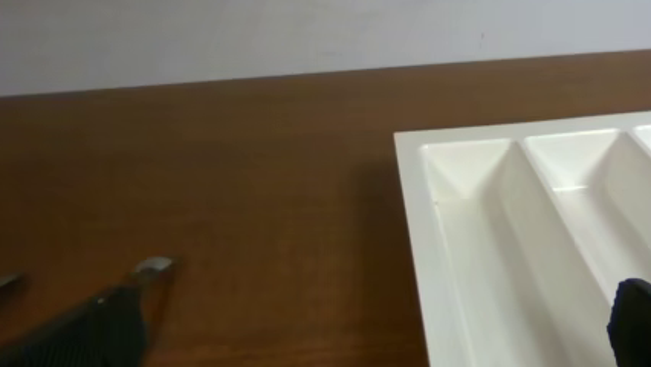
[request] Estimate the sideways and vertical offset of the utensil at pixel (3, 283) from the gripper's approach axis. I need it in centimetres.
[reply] 25.6 to the left and 16.7 down
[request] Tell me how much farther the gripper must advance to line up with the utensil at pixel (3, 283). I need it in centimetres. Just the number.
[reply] 18.3
